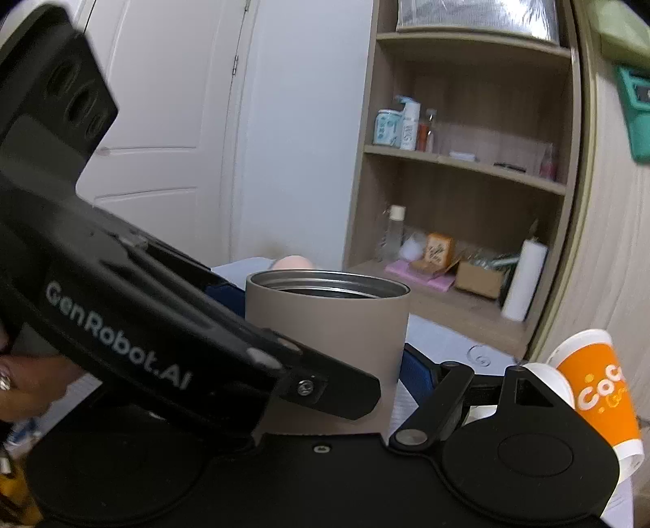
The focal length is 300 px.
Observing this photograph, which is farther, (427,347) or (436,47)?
(436,47)

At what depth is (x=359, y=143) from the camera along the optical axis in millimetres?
652

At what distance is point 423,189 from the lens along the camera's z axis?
0.835 meters

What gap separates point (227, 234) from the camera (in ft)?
4.730

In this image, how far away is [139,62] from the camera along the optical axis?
30.06 inches

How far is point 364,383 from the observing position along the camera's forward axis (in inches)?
3.67

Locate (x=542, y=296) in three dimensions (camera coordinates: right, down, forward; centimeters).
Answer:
(44.1, 3.0, 48.8)

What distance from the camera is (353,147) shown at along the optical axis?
1022 millimetres

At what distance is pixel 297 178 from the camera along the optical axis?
3.945 feet

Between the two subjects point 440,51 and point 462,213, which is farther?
point 462,213

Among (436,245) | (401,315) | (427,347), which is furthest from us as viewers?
(436,245)

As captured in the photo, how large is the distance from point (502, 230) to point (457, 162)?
0.309 metres

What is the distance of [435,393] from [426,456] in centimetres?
2.7

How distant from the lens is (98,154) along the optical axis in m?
0.816

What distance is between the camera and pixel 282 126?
1.177m

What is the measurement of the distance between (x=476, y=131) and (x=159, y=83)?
1156 mm

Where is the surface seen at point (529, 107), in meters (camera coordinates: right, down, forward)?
(0.563, -0.474, 0.575)

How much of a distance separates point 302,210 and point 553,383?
1.155 meters

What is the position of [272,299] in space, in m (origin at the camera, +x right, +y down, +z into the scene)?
(-0.017, 0.006, 0.102)

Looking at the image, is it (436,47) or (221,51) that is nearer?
(436,47)

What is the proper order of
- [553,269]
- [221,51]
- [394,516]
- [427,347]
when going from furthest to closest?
[221,51]
[553,269]
[427,347]
[394,516]

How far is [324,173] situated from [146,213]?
0.746 m

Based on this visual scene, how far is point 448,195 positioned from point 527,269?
347 mm
